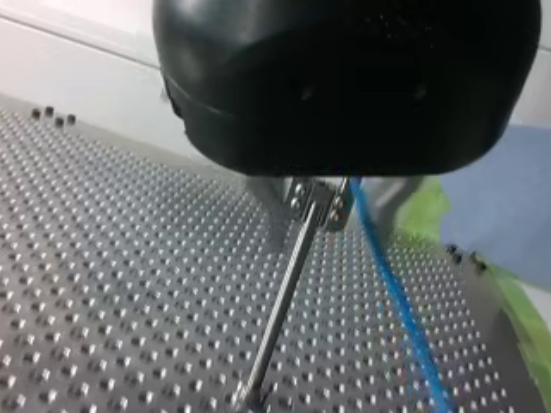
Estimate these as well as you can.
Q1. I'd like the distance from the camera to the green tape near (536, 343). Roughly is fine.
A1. The camera is 46 cm from the green tape near (536, 343).

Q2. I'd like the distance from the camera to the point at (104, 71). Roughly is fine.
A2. The camera is 111 cm from the point at (104, 71).

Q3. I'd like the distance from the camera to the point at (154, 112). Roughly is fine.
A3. The camera is 112 cm from the point at (154, 112).

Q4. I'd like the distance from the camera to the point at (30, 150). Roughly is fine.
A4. The camera is 52 cm from the point at (30, 150).

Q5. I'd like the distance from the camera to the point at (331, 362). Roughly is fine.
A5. The camera is 34 cm from the point at (331, 362).

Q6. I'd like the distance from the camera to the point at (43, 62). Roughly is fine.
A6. The camera is 112 cm from the point at (43, 62).

